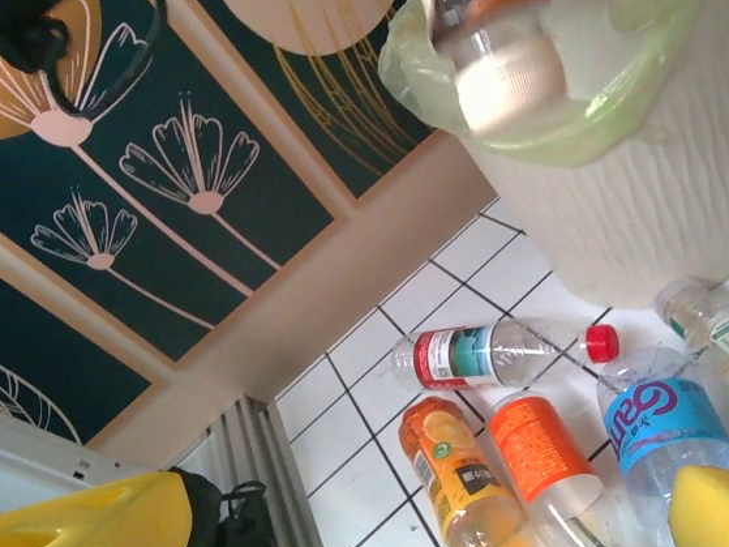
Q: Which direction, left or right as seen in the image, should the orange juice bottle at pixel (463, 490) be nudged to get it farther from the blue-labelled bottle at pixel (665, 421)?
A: Left.
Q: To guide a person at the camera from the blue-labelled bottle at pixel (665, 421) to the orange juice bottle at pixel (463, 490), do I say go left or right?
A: Left.
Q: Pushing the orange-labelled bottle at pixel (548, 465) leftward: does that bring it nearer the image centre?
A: Yes.
